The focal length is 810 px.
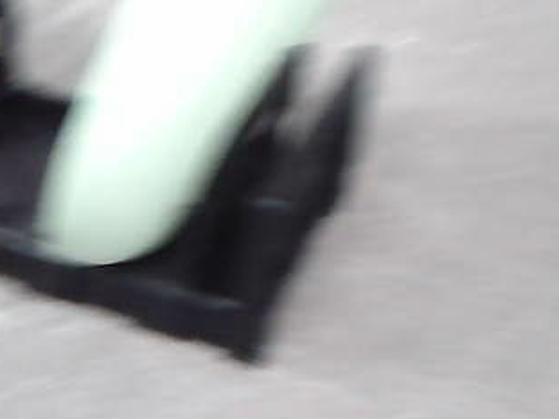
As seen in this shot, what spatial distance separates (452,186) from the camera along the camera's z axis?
0.410m

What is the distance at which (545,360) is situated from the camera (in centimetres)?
32.1

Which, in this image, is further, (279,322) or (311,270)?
(311,270)

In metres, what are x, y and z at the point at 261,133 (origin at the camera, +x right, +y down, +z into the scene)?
(-0.007, -0.030, 0.322)

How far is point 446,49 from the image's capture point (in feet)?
1.732

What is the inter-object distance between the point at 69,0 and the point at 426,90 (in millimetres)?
241

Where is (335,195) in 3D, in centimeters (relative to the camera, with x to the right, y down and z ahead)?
(2.6, -0.7, 38.3)

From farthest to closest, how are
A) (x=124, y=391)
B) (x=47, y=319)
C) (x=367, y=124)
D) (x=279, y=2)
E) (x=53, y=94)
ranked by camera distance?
(x=367, y=124) → (x=53, y=94) → (x=47, y=319) → (x=124, y=391) → (x=279, y=2)

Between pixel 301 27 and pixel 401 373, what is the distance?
137 millimetres

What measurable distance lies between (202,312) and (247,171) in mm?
59

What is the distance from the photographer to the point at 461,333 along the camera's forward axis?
0.329 meters

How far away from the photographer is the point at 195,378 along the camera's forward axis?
297 millimetres

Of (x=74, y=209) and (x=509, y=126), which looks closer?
(x=74, y=209)

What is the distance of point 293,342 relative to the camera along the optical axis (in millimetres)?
316

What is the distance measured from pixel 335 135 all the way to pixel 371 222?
6.1 centimetres

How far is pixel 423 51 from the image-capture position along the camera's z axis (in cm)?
52.3

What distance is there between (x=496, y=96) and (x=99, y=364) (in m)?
0.297

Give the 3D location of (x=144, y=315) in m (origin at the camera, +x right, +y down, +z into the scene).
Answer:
(-0.052, 0.041, 0.309)

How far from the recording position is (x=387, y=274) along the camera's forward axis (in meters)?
0.353

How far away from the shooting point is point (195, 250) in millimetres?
295

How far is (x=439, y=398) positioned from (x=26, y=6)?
377mm

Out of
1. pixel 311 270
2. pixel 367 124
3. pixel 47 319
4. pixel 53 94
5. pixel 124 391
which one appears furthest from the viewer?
pixel 367 124

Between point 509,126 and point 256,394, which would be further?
point 509,126
